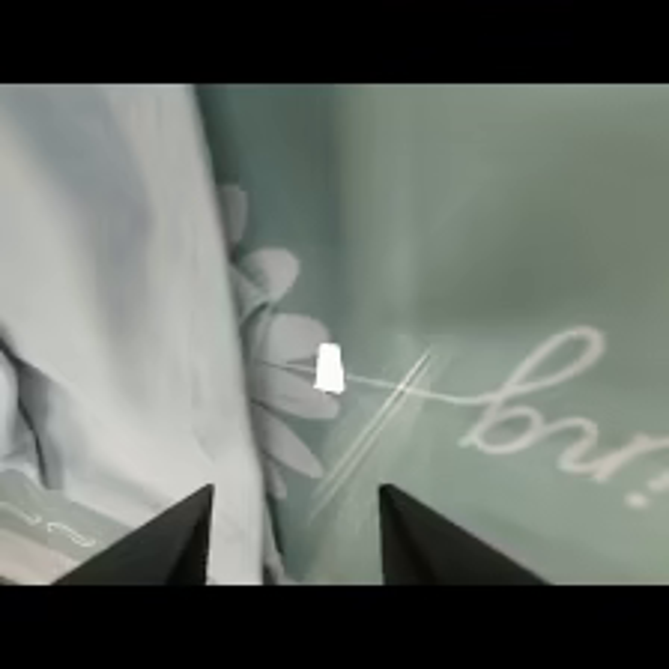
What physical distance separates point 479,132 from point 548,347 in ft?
0.164

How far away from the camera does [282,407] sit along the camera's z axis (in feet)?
0.704

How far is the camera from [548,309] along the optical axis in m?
0.149

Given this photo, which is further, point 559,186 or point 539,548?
point 539,548

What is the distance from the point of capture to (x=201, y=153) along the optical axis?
174mm

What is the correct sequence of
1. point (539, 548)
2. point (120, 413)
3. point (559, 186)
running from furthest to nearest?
point (120, 413), point (539, 548), point (559, 186)

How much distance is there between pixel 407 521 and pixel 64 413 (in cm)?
17.6

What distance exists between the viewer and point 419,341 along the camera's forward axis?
0.565 feet

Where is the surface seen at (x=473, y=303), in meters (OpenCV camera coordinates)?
(0.042, -0.016, 0.158)

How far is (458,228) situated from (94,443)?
19.5 centimetres

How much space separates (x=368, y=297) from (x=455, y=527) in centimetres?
6.0

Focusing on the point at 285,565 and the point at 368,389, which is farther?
the point at 285,565

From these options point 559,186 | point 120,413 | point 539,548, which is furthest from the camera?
point 120,413

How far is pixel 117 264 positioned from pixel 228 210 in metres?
0.051

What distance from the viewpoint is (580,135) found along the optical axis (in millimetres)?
128

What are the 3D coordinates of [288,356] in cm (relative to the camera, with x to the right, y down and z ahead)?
(-0.1, -0.4, 20.0)

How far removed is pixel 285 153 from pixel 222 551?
0.175m

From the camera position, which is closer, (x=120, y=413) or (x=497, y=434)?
(x=497, y=434)

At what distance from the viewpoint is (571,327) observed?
5.85 inches

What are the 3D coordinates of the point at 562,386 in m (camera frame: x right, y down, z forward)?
(0.063, 0.003, 0.157)

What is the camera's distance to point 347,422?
0.203 meters

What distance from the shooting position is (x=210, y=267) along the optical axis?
195mm

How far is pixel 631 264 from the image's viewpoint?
13.5 centimetres
